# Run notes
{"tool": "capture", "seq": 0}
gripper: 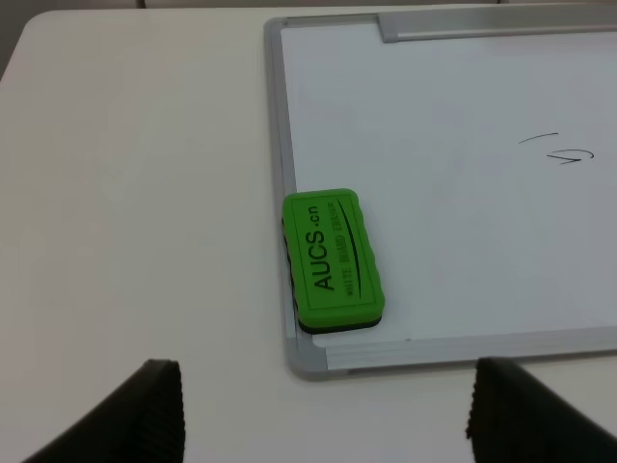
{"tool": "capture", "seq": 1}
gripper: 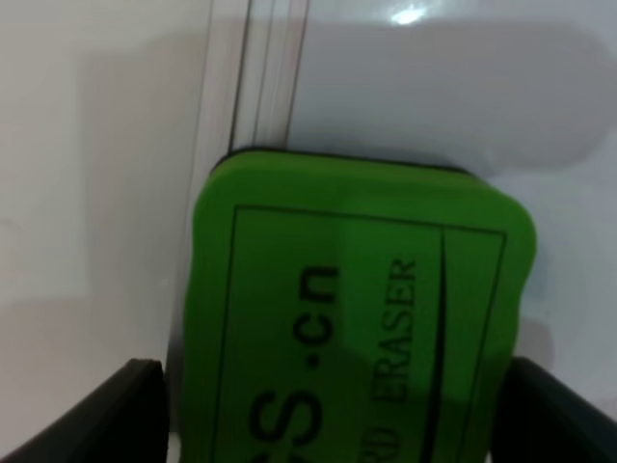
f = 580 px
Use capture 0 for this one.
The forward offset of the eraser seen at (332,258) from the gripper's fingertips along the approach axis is 26 centimeters.
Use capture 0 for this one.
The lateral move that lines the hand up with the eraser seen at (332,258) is 1 centimeter to the right.
